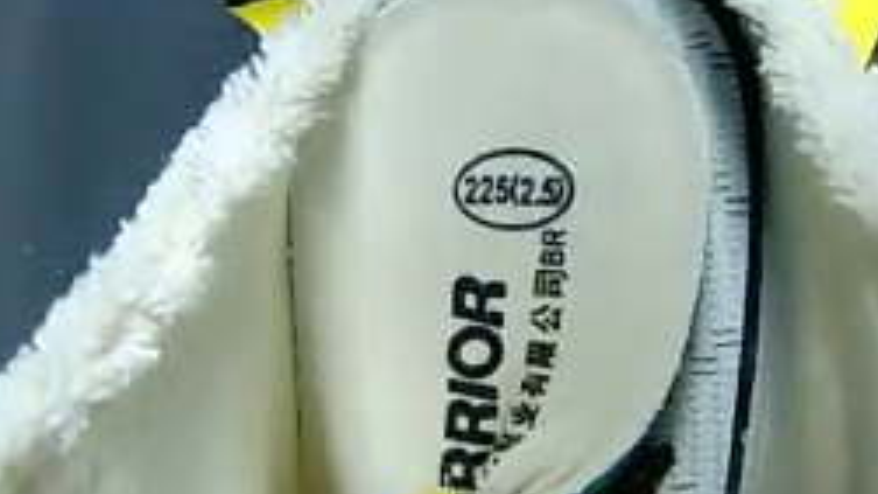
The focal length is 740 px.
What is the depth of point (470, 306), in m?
0.093
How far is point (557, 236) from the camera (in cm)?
9.1
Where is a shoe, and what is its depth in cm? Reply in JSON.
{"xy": [550, 239], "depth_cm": 9.2}
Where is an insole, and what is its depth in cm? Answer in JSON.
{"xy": [505, 173], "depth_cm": 9.2}
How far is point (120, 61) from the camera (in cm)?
15.6
